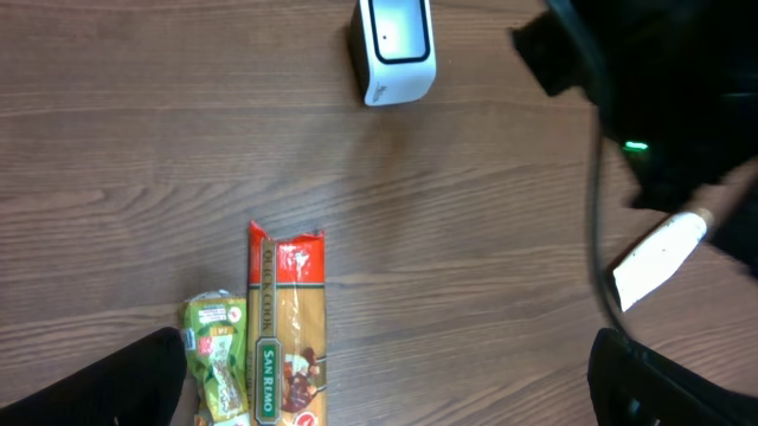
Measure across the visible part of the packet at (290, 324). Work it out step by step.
Real size ≈ 7.5 cm
Endpoints: (249, 324), (325, 324)
Size in pixels = 325 - 249 = 76 px
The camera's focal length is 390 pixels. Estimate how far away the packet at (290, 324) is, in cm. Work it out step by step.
Distance from the camera = focal length * real size / size in pixels = 390 * 7.5 / 76 = 38.5 cm
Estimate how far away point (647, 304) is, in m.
0.576
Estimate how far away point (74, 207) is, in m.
0.381
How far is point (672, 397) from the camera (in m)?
0.067
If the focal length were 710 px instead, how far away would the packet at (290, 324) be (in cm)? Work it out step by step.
Distance from the camera = focal length * real size / size in pixels = 710 * 7.5 / 76 = 70.1 cm
